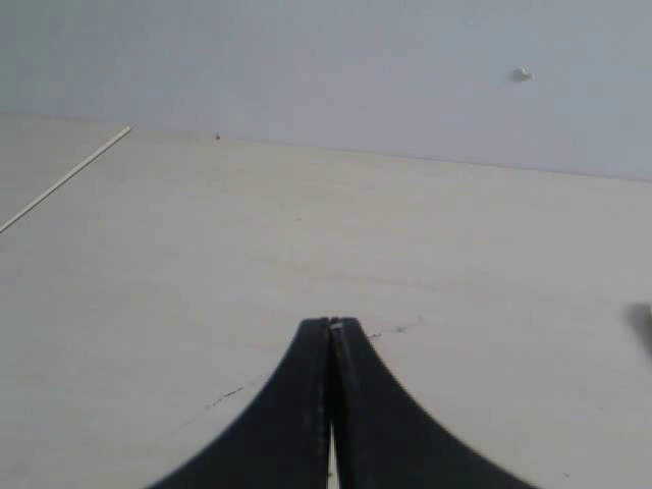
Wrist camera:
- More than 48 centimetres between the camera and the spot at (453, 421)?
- nope
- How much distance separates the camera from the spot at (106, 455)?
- about 29.3 centimetres
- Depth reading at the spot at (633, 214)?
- about 58.2 centimetres
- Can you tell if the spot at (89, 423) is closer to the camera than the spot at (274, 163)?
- yep
